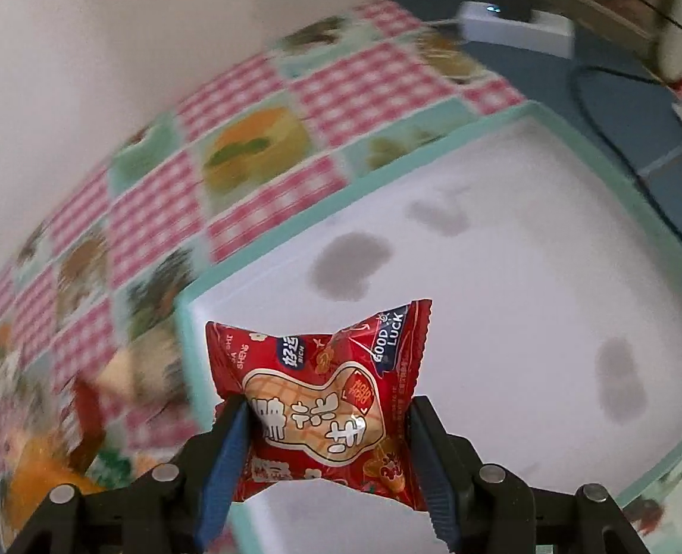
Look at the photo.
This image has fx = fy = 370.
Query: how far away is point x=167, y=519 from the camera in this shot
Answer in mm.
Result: around 55 millimetres
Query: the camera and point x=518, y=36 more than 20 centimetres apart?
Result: yes
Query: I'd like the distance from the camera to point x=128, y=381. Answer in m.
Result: around 0.233 metres
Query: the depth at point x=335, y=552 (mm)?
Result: around 162 millimetres
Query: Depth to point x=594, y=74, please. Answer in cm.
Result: around 24.8 centimetres
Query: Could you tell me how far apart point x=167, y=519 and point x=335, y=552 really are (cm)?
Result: around 15.4 centimetres
